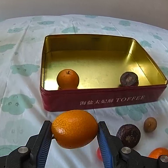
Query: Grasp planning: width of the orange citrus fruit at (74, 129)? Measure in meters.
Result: 0.038 m
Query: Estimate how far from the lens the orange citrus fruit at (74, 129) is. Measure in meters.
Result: 0.103 m
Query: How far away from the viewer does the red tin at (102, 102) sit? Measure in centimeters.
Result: 21.7 cm
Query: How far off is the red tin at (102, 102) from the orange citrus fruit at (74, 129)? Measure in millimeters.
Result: 123 mm
